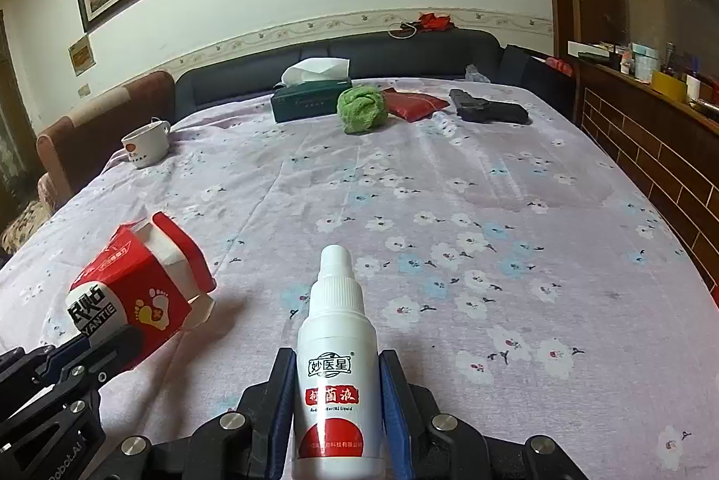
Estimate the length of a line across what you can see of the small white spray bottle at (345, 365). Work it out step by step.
Actual size ≈ 2.6 cm
Opposite edges: (297, 365), (378, 365)
Size in pixels = 378 - 297 = 81 px
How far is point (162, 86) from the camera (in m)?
1.608
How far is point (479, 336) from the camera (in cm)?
16.9
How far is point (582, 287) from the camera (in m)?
0.177
